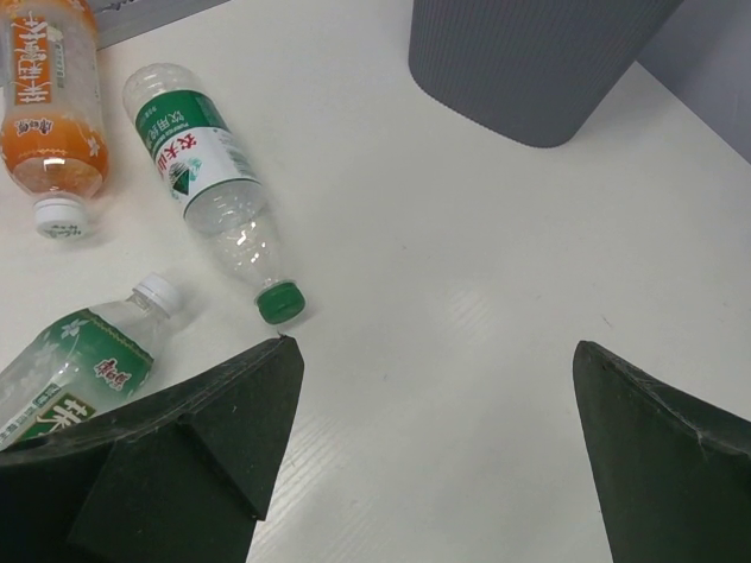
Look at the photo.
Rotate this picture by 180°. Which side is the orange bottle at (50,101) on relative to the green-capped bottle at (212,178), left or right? right
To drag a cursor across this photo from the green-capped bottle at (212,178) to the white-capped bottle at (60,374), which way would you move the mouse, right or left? left
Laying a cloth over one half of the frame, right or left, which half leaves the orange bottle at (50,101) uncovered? right
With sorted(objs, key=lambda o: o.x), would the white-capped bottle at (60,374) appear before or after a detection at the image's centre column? before
